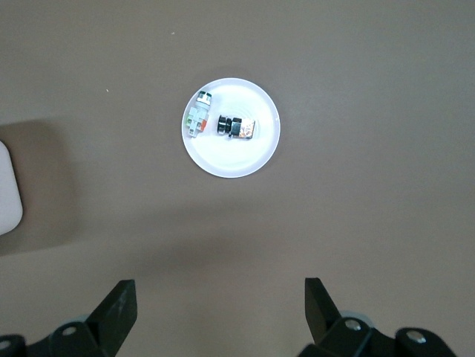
<question>I'm about to grab the component at <197, 119>. How wide is it in cm? Round it. Leave out the unit.</question>
<answer>3</answer>
<question>Can u tell how long the component at <197, 119> is
Answer in cm. Round it. Leave out the unit.</question>
<answer>8</answer>
<question>Looking at the picture, what's the actual width of the plate at <225, 156> in cm? Round it. Leave out the unit.</question>
<answer>18</answer>
